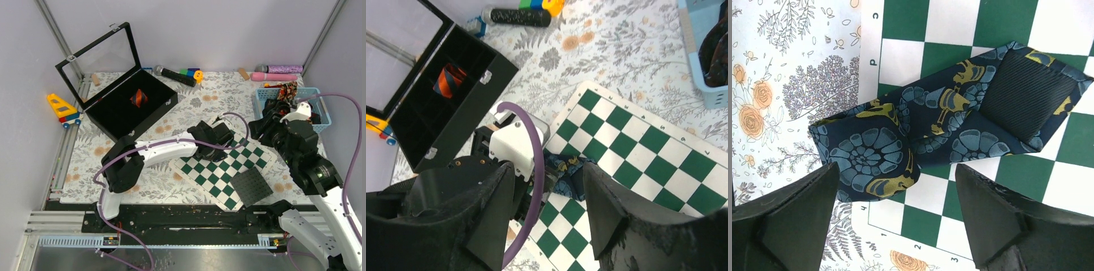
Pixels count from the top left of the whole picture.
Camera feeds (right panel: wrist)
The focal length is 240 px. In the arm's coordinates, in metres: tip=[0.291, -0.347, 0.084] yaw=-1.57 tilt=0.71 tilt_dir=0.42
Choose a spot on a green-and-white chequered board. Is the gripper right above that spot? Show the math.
Green-and-white chequered board: pixel (1076, 146)
Where the gripper would land: (907, 157)
Gap right in the picture: about 0.114 m
Gap up in the picture: about 0.008 m
Picture right, in the arm's axes = (cos(yaw), sin(yaw)) = (cos(-1.57), sin(-1.57)) = (0.001, -1.000)
Picture up, in the arm's axes = (-sin(yaw), cos(yaw)) = (1.000, 0.001)
Move = gap right * picture right + gap up * picture up = 0.114 * (0.001, -1.000) + 0.008 * (1.000, 0.001) = (0.008, -0.114) m
New position = tip + move = (0.291, -0.347) + (0.008, -0.114) = (0.299, -0.461) m
Distance to move = sqrt(0.008^2 + (-0.114)^2) = 0.114 m
Lined up (within 0.02 m)? 0.114 >= 0.02, so no
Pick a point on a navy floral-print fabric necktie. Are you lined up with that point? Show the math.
Navy floral-print fabric necktie: pixel (940, 118)
Where the gripper would land: (907, 157)
Gap right in the picture: about 0.018 m
Gap up in the picture: about 0.024 m
Picture right, in the arm's axes = (cos(yaw), sin(yaw)) = (cos(-1.57), sin(-1.57)) = (0.001, -1.000)
Picture up, in the arm's axes = (-sin(yaw), cos(yaw)) = (1.000, 0.001)
Move = gap right * picture right + gap up * picture up = 0.018 * (0.001, -1.000) + 0.024 * (1.000, 0.001) = (0.024, -0.018) m
New position = tip + move = (0.291, -0.347) + (0.024, -0.018) = (0.315, -0.365) m
Distance to move = sqrt(0.024^2 + (-0.018)^2) = 0.030 m
Lined up (within 0.02 m)? 0.030 >= 0.02, so no
